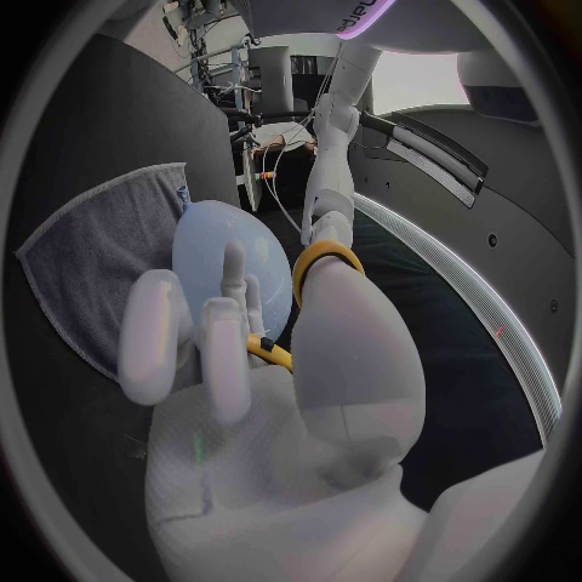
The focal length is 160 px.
- Which is further off, the balloon at <205, 244> or the surface at <401, 235>?
- The surface at <401, 235>
- Which is further off, the surface at <280, 221> or the surface at <381, 238>?
- The surface at <280, 221>
- Which is further off, the surface at <270, 314> or the surface at <360, 187>?
- The surface at <360, 187>
- Using depth, how far is the surface at <401, 235> from the balloon at <205, 244>, in meters?
- 2.213 meters
